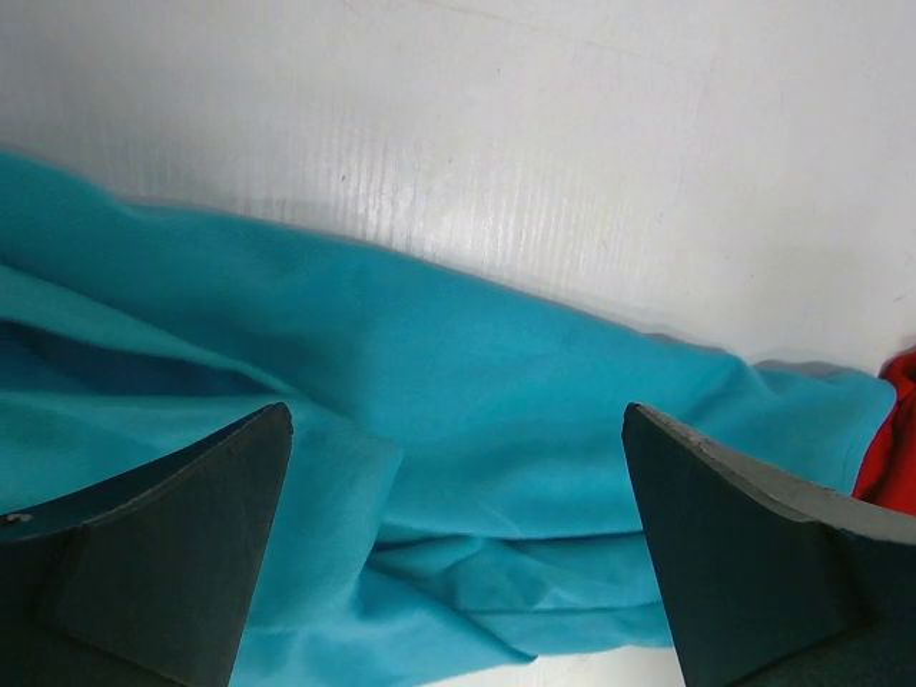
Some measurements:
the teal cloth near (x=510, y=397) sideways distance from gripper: 2.2cm right.
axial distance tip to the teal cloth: 5.3cm.
